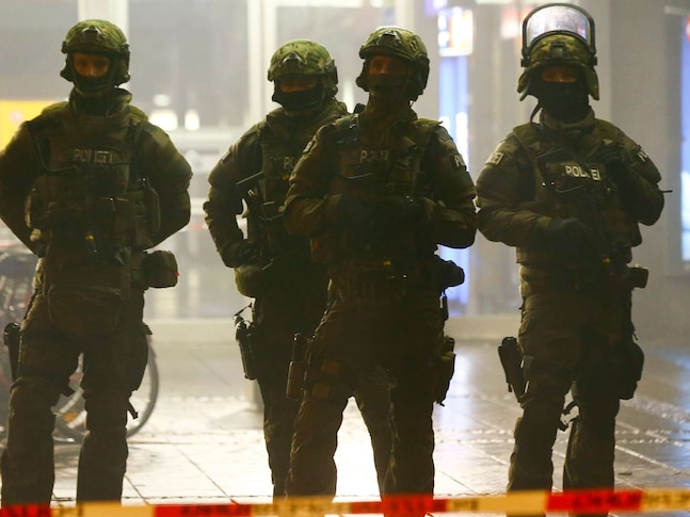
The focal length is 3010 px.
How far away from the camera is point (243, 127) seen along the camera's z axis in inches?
1169

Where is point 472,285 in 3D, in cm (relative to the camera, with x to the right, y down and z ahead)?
(129, 27, 3035)

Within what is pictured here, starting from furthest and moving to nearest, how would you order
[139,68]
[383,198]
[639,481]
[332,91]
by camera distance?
[139,68]
[639,481]
[332,91]
[383,198]

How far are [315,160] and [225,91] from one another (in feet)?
61.2

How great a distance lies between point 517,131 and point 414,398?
1871mm

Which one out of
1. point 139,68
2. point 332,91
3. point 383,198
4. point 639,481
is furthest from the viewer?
point 139,68

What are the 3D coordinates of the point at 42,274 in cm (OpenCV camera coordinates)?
(-119, 6, 1185)

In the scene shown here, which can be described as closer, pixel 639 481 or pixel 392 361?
pixel 392 361

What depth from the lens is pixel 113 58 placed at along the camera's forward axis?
11.7 meters

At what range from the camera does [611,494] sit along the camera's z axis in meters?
8.09

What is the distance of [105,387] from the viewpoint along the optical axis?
38.8ft

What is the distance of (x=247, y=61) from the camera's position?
29792 millimetres

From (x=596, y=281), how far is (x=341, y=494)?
120 inches

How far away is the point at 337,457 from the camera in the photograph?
16.8 metres

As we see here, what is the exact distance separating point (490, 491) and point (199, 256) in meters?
15.1

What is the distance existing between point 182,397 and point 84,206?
420 inches

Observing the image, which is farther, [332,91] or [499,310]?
[499,310]

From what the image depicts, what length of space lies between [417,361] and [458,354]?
53.6ft

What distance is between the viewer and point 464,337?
98.3ft

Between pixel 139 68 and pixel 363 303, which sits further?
pixel 139 68

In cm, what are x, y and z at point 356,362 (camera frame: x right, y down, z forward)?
(4, 39, 1109)

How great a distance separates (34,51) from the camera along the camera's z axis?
1144 inches

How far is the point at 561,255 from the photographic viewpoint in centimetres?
1201
